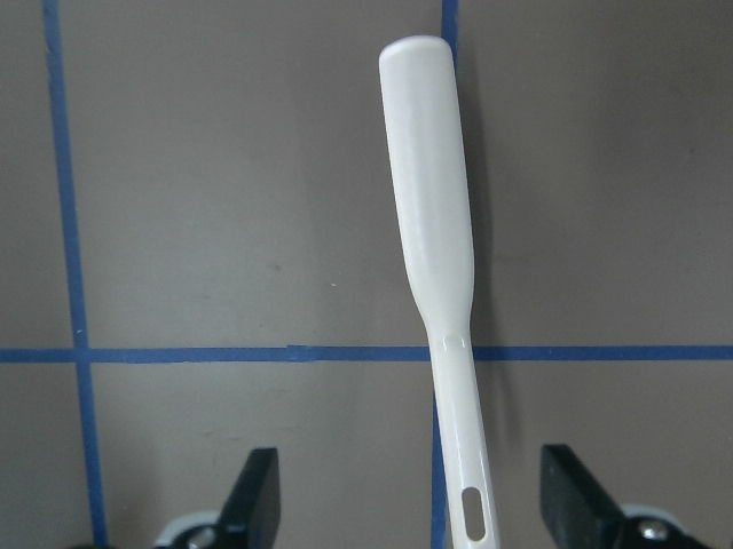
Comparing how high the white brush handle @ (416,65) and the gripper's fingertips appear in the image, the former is higher.
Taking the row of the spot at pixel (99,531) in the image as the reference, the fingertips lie above it.
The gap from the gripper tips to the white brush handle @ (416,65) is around 7.8 inches.
